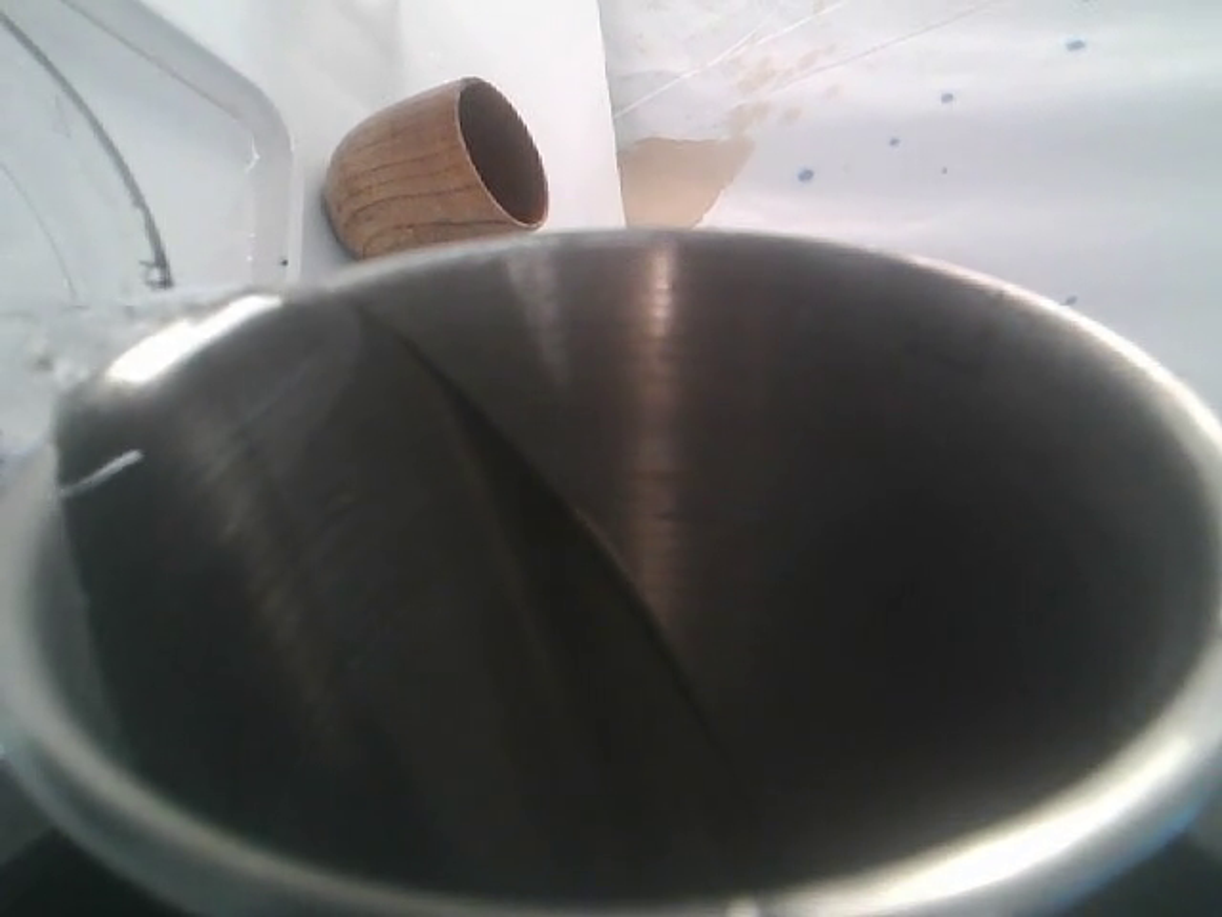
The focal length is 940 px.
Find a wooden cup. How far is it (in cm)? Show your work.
Pixel: (443, 167)
Opposite edges: (325, 183), (536, 148)
Span in the image = √((536 - 325)² + (183 - 148)²) = 214 px
Actual span ≈ 10.2 cm
Distance = focal length · actual span / span in the image = 940 · 10.2 / 214 = 44.8 cm
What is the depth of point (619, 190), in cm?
84.8
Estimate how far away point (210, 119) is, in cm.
39.2
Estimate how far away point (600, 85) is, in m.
0.893
